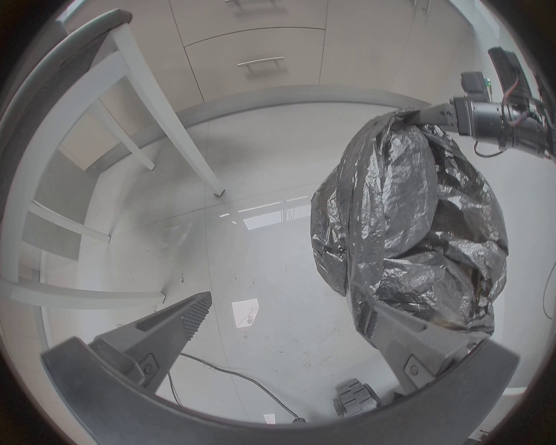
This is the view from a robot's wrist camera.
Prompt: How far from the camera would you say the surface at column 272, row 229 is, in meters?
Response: 0.370 meters

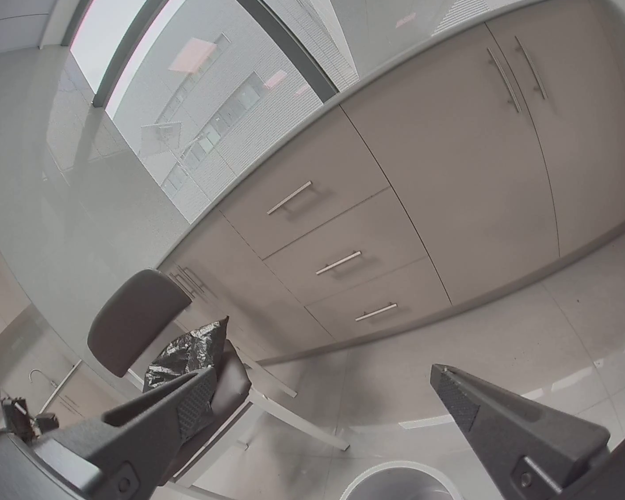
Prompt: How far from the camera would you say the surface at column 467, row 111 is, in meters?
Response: 0.380 meters

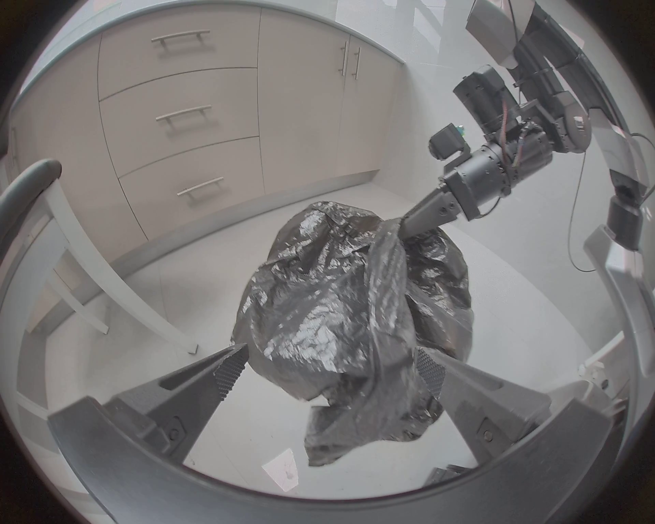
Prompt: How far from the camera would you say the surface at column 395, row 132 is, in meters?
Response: 0.841 meters

